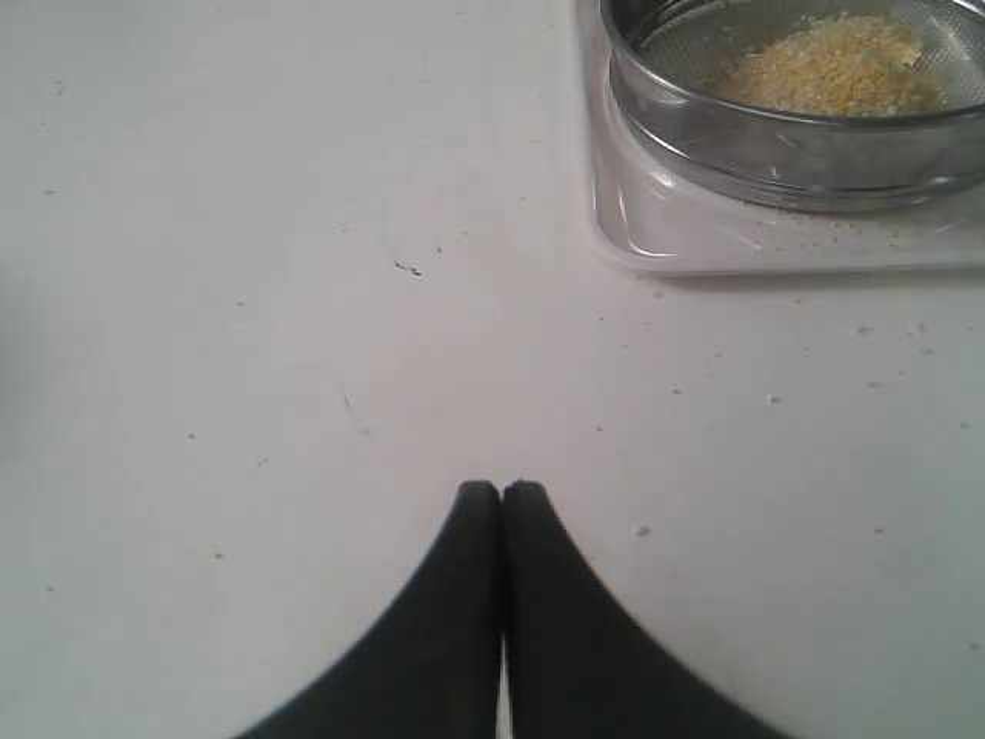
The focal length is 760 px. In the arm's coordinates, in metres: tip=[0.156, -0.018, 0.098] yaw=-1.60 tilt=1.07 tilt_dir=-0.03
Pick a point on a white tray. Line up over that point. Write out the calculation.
White tray: pixel (668, 227)
Going straight down, the gripper lands at: (501, 719)
Offset right in the picture ~ 0.073 m
Offset up in the picture ~ 0.190 m
Picture right, in the arm's axes = (cos(yaw), sin(yaw)) = (cos(-1.60), sin(-1.60)) = (-0.029, -1.000)
Picture up, in the arm's axes = (-sin(yaw), cos(yaw)) = (1.000, -0.029)
Move = offset right * picture right + offset up * picture up = 0.073 * (-0.029, -1.000) + 0.190 * (1.000, -0.029) = (0.188, -0.079) m
Target = tip + move = (0.156, -0.018) + (0.188, -0.079) = (0.344, -0.097) m
Length of the move = sqrt(0.188**2 + (-0.079)**2) = 0.204 m
Lined up before the move (within 0.02 m)? 0.204 >= 0.02, so no
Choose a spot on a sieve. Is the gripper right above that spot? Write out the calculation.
Sieve: pixel (771, 157)
Going straight down, the gripper lands at: (501, 719)
Offset right in the picture ~ 0.108 m
Offset up in the picture ~ 0.193 m
Picture right, in the arm's axes = (cos(yaw), sin(yaw)) = (cos(-1.60), sin(-1.60)) = (-0.029, -1.000)
Picture up, in the arm's axes = (-sin(yaw), cos(yaw)) = (1.000, -0.029)
Move = offset right * picture right + offset up * picture up = 0.108 * (-0.029, -1.000) + 0.193 * (1.000, -0.029) = (0.190, -0.114) m
Target = tip + move = (0.156, -0.018) + (0.190, -0.114) = (0.346, -0.132) m
Length of the move = sqrt(0.190**2 + (-0.114)**2) = 0.222 m
Lined up (within 0.02 m)? 0.222 >= 0.02, so no
